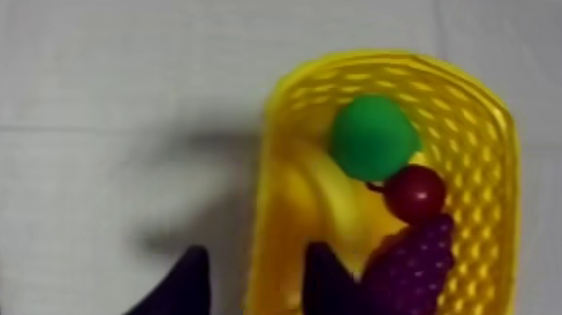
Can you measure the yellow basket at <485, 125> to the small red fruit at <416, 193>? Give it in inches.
About 2.9 inches.
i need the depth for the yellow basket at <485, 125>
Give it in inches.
It's about 11.8 inches away.
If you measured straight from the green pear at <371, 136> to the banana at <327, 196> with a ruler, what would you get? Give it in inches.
I get 2.2 inches.
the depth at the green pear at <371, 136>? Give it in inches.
The depth is 12.3 inches.
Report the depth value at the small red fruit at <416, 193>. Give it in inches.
Close to 12.7 inches.
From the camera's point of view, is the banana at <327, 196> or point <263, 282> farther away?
It would be the banana at <327, 196>.
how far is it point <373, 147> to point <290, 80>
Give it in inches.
About 3.6 inches apart.
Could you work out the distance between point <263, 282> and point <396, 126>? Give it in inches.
Roughly 5.6 inches in a straight line.
